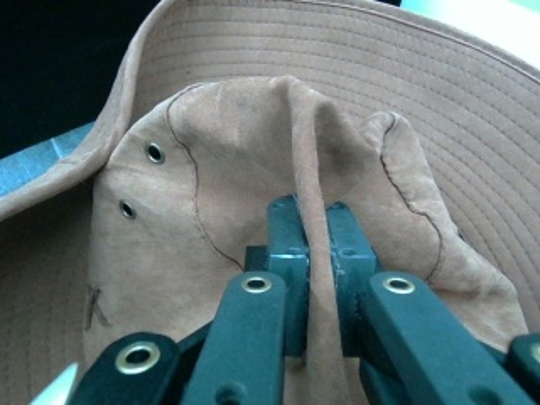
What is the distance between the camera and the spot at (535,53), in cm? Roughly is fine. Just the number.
117
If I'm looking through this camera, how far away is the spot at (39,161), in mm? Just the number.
1244
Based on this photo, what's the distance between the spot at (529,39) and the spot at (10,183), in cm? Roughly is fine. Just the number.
174
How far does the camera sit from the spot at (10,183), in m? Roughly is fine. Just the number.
1.20
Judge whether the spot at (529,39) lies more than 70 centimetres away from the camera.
Yes.
